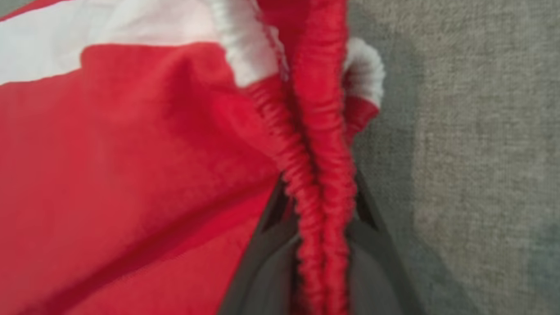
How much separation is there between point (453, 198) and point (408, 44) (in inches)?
1.56

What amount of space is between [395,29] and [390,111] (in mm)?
22

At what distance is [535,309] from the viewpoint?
0.077 meters

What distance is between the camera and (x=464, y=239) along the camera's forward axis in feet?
0.281

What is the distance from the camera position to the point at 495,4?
8.9 centimetres

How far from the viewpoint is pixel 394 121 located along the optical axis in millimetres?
98

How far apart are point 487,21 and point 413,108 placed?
0.085 feet

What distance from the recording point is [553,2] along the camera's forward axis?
82 mm

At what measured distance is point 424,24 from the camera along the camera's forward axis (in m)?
0.097

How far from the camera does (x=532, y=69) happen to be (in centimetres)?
8.3

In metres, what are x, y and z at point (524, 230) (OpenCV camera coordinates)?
(0.050, 0.015, 0.080)

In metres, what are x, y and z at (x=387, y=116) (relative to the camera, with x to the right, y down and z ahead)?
(0.027, -0.010, 0.099)

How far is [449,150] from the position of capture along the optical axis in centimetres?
9.0

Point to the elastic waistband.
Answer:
(305,90)

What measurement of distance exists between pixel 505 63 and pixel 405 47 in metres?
0.024
